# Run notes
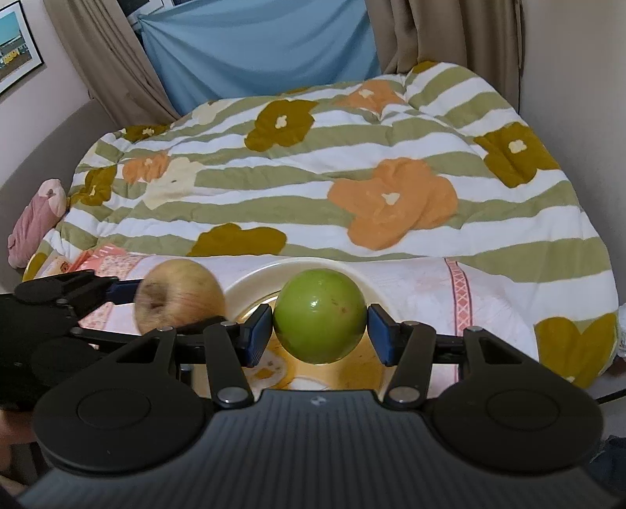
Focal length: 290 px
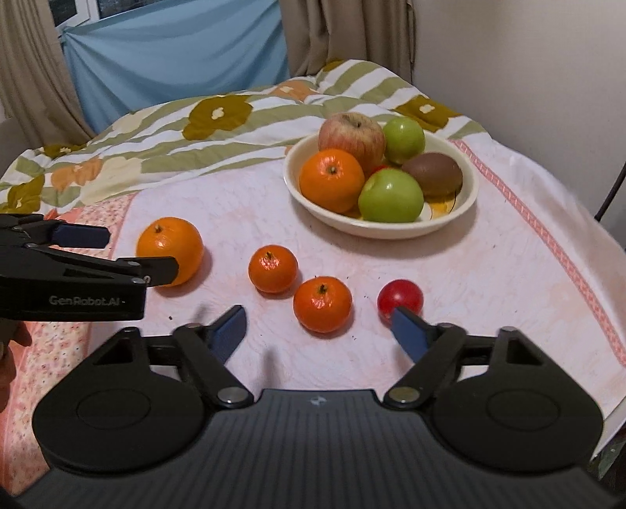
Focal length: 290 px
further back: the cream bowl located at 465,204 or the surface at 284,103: The surface at 284,103.
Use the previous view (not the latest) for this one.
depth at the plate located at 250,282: 28.9cm.
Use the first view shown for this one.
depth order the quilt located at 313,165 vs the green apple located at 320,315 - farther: The quilt.
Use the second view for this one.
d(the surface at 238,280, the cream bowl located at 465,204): 20.2cm.
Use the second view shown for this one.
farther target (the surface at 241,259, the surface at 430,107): The surface at 430,107.
